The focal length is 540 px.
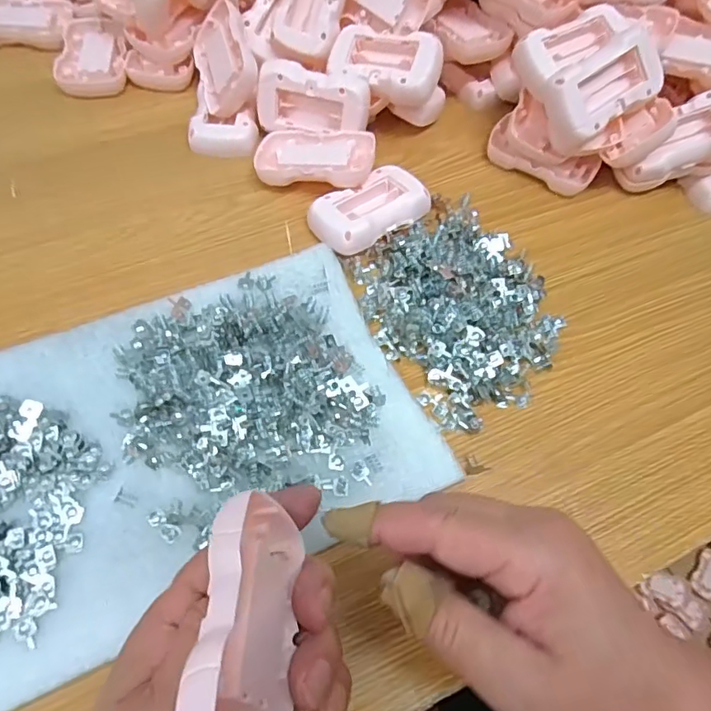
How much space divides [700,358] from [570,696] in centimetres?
27.9

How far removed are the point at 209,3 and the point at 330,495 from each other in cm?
40.9

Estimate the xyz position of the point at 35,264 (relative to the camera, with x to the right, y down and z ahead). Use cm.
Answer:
(-21.9, -6.2, 36.7)

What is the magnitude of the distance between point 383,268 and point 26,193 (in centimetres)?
27.2

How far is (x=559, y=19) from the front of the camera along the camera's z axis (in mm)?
430

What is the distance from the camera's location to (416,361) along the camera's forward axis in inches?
13.70

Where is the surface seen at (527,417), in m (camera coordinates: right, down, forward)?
(0.109, 0.039, 0.339)

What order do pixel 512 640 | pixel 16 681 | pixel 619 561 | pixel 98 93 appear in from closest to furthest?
pixel 512 640, pixel 16 681, pixel 619 561, pixel 98 93

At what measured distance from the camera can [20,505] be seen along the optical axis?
0.282 m

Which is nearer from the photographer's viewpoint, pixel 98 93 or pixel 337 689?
pixel 337 689

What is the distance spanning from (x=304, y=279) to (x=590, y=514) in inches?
9.09

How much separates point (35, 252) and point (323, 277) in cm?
20.1

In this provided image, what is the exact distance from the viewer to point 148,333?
333 millimetres

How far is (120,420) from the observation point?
1.013ft

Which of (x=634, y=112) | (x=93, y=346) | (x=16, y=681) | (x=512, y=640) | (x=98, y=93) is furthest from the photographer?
(x=98, y=93)

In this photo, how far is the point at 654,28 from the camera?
1.429 ft

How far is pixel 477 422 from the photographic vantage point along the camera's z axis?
1.083 ft

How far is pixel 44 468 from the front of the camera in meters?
0.290

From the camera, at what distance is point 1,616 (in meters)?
0.257

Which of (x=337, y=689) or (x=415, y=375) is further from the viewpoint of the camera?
(x=415, y=375)

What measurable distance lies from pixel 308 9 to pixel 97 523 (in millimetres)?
406

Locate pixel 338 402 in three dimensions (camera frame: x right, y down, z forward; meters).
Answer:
(-0.010, 0.027, 0.315)

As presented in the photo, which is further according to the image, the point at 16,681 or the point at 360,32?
the point at 360,32
